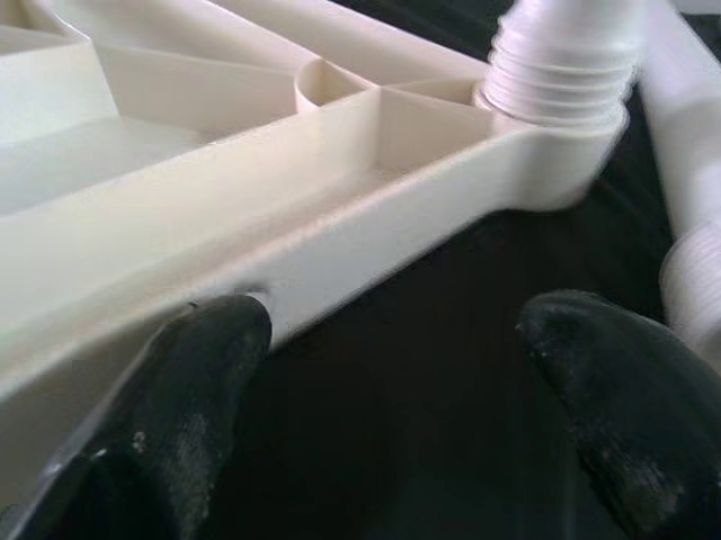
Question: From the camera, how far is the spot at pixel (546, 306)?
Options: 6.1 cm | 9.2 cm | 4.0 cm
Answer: 9.2 cm

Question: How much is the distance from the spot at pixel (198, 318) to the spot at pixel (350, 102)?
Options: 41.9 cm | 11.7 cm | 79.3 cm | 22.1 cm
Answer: 11.7 cm

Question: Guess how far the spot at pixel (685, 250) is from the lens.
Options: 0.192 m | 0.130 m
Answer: 0.130 m

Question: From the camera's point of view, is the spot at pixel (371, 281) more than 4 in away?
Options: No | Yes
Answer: Yes

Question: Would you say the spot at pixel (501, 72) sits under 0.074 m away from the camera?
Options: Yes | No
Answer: No

